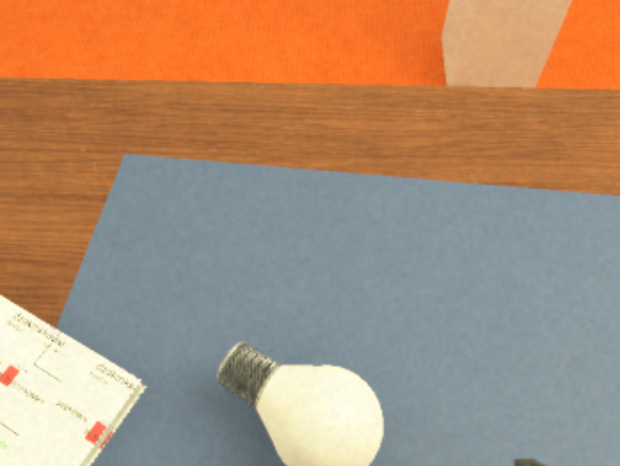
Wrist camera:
Q1. please estimate depth for pixel (x=528, y=372)
Use a full sentence.
A1. From the viewpoint of this photo, pixel (x=528, y=372) is 30.9 cm away.

Q2. How far away does the bulb seen at (x=308, y=413) sit from the point where this was shot? Use a full sentence.
A2. In camera coordinates, the bulb seen at (x=308, y=413) has a depth of 24.7 cm.

Q3. For pixel (x=176, y=223) and pixel (x=116, y=64), which is farther from the camera? Use a full sentence.
A3. Seen from the camera, of pixel (x=176, y=223) and pixel (x=116, y=64) the further one is pixel (x=116, y=64).

